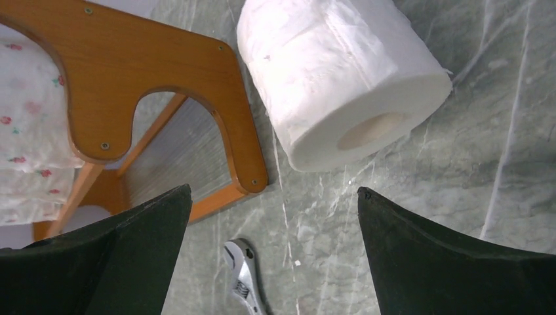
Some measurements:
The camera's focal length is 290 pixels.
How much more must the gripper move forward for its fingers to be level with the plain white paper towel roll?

Approx. 2.8cm.

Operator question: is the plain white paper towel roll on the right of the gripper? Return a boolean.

True

